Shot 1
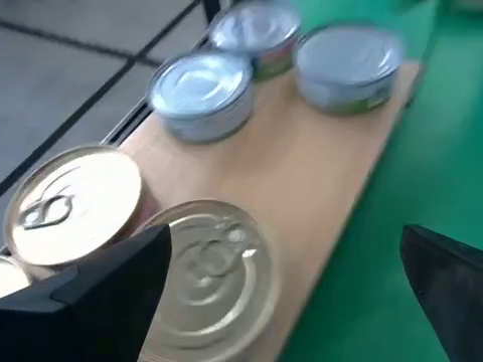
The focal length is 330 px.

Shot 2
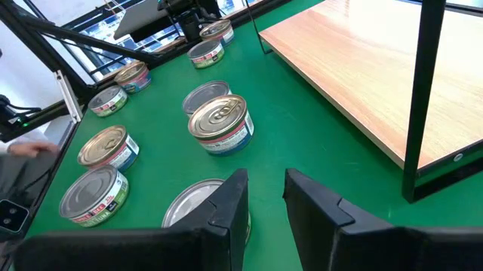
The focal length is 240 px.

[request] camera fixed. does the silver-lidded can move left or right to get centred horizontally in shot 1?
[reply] left
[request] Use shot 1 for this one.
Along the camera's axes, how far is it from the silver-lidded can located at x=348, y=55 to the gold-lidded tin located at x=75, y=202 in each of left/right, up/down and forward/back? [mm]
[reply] left by 180 mm / down by 111 mm / back by 59 mm
